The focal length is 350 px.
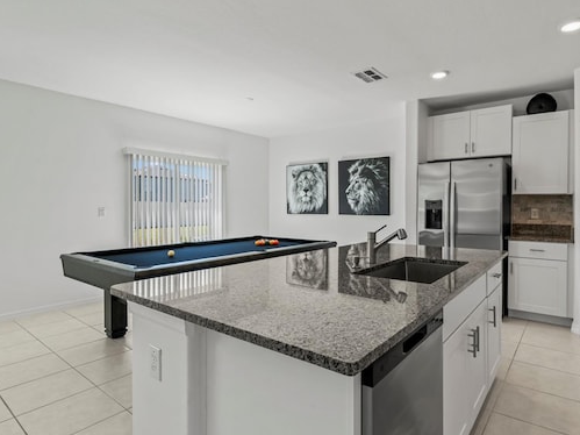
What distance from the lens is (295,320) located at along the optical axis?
1.04 meters

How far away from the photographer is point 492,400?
2.13 m

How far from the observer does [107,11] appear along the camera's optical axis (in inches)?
92.4

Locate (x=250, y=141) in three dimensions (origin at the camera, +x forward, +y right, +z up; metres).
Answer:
(6.45, -0.72, 1.42)

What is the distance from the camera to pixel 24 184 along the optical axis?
12.9 ft

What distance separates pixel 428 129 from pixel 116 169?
13.5 feet

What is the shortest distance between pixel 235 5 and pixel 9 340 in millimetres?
3469

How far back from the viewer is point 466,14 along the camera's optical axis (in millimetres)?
2271

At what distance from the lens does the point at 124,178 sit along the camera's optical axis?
4.71m

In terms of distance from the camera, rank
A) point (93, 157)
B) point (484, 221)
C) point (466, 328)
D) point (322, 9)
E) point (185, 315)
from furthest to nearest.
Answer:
point (93, 157) > point (484, 221) > point (322, 9) > point (466, 328) > point (185, 315)

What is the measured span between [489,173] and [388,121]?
1.98 m

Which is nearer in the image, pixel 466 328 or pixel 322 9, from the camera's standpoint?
pixel 466 328

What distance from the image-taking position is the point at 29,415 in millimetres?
2139

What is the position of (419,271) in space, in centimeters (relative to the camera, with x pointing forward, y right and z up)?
(216, 82, -34)

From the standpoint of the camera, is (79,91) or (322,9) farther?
(79,91)

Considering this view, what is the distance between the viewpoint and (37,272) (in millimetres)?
4042

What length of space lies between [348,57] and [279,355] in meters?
2.75

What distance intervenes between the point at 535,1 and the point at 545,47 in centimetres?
82

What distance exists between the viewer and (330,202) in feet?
19.4

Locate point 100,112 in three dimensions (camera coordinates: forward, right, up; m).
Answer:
(4.47, -2.38, 1.33)

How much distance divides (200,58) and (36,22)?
3.78 feet

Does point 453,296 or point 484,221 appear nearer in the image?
point 453,296

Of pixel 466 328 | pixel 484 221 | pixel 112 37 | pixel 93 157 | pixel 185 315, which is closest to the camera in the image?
pixel 185 315
